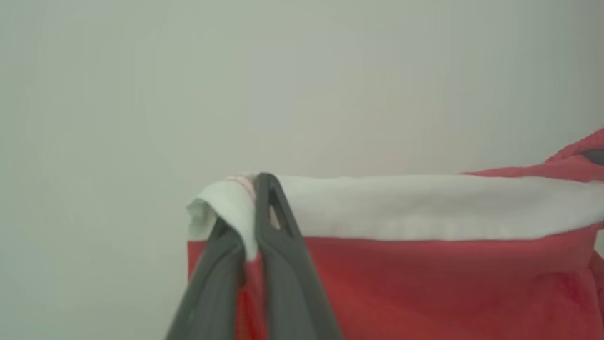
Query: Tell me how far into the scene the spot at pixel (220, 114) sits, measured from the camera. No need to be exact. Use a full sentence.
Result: The camera is separated from the spot at pixel (220, 114) by 9 inches.
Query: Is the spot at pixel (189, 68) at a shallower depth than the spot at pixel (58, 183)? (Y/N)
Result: N
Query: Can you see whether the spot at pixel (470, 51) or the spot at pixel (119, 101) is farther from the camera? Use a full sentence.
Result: As for the spot at pixel (470, 51) and the spot at pixel (119, 101), the farther away is the spot at pixel (470, 51).
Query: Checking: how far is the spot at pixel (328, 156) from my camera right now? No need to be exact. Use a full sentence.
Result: Measured from the camera, the spot at pixel (328, 156) is 13 inches away.
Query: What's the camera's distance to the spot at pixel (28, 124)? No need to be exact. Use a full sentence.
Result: The spot at pixel (28, 124) lies at roughly 7 inches from the camera.
